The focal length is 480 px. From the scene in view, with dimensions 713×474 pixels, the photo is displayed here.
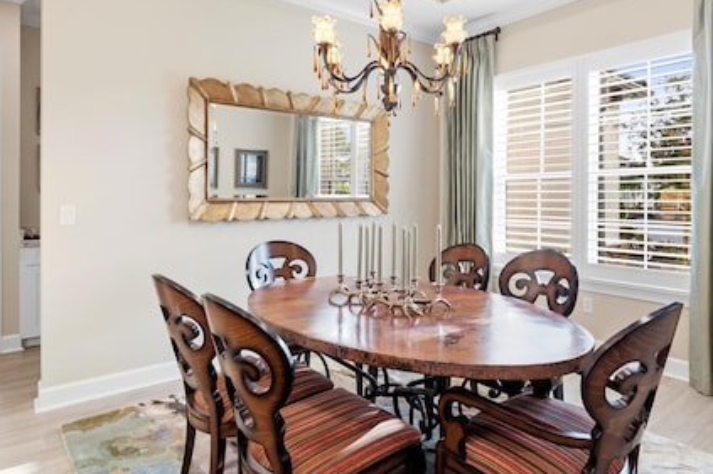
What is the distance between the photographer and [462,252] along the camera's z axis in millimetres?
3065

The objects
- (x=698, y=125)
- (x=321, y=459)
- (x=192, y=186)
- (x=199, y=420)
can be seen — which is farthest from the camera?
(x=192, y=186)

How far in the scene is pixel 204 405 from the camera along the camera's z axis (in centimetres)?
207

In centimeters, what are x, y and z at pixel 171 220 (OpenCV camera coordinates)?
(-130, -14, 365)

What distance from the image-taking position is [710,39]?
278 cm

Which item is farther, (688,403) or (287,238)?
(287,238)

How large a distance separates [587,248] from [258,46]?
124 inches

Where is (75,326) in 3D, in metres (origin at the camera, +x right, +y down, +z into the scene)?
(-1.76, 0.55, 3.39)

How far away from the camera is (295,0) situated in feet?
13.0

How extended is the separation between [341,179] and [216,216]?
1.17 meters

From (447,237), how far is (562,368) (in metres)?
3.49

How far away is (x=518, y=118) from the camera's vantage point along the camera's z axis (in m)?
4.30

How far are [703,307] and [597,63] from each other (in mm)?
1999

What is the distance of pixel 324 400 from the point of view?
1.98m

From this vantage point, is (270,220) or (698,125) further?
(270,220)

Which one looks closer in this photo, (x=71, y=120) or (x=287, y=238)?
(x=71, y=120)

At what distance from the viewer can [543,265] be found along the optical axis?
2.62 meters

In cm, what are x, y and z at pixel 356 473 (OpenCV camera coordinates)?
(1, 74, 161)

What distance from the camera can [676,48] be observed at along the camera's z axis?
3.06 m

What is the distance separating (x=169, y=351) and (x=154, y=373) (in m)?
0.17

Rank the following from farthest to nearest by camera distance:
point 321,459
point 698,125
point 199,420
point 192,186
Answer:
point 192,186 → point 698,125 → point 199,420 → point 321,459

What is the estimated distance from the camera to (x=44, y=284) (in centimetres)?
328

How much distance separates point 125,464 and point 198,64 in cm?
258
